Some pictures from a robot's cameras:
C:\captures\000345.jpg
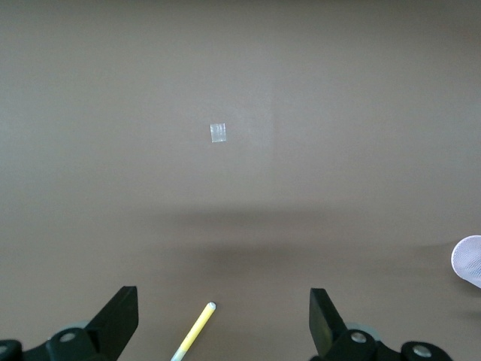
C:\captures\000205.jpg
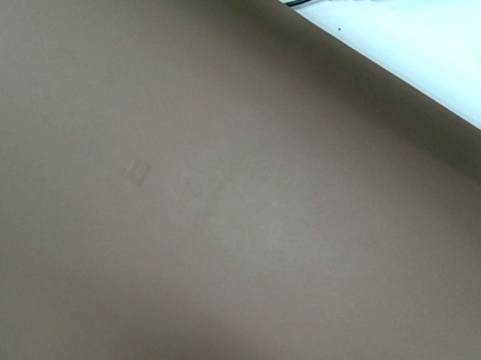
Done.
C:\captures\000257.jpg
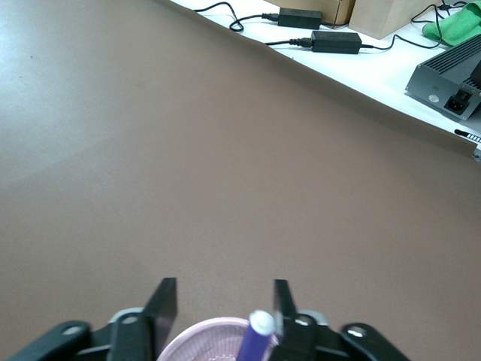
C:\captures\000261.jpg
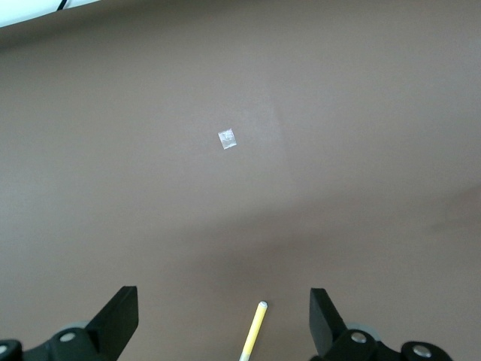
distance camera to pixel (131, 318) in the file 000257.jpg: 0.114 meters
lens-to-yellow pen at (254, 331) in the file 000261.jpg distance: 0.514 meters
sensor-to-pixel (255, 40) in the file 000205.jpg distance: 0.548 meters
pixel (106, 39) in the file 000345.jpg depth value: 0.472 meters
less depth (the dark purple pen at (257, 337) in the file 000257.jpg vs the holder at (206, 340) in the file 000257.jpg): the dark purple pen
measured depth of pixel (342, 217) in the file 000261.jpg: 0.502 meters
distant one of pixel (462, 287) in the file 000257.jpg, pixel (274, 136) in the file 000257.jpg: pixel (274, 136) in the file 000257.jpg
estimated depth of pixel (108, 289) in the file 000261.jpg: 0.526 meters
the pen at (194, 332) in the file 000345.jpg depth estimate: 0.506 meters
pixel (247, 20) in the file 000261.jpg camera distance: 0.484 meters
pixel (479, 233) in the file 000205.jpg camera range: 0.496 meters
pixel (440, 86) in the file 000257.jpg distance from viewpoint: 0.492 meters
